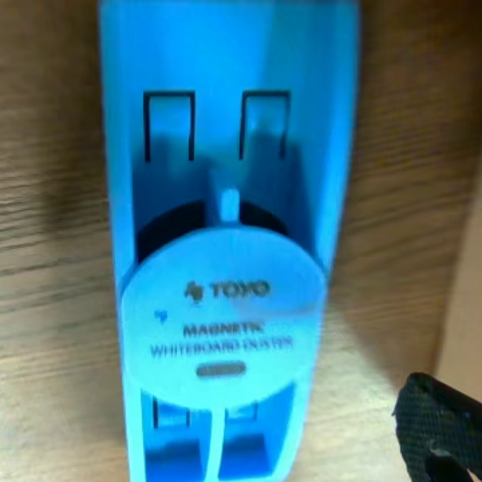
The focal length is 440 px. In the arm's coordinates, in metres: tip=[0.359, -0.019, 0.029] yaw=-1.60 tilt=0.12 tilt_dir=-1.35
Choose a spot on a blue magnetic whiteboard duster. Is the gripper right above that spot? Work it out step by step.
Blue magnetic whiteboard duster: at (229, 71)
Where the gripper would land: (177, 357)
Gap right in the image ~ 0.013 m
Gap up in the image ~ 0.065 m
Image right, in the arm's axes = (cos(yaw), sin(yaw)) = (cos(-1.60), sin(-1.60)) = (-0.029, -1.000)
Image up, in the arm's axes = (-sin(yaw), cos(yaw)) = (1.000, -0.029)
Move = gap right * image right + gap up * image up = 0.013 * (-0.029, -1.000) + 0.065 * (1.000, -0.029) = (0.065, -0.015) m
Goal = tip + move = (0.359, -0.019) + (0.065, -0.015) = (0.424, -0.034) m
Distance to move = sqrt(0.065**2 + (-0.015)**2) = 0.067 m
Lined up (within 0.02 m)? 0.067 >= 0.02, so no
